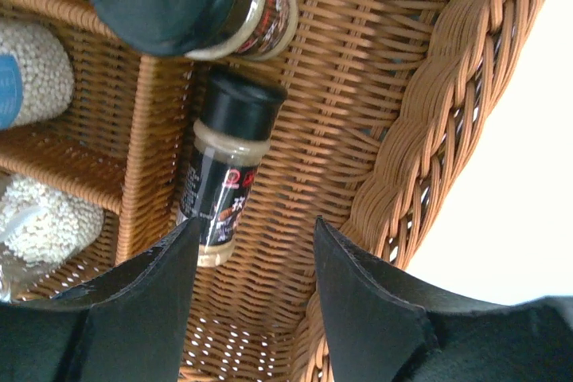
[INFO] the black cap seen at (245, 99) distance from fingertips: 58 millimeters
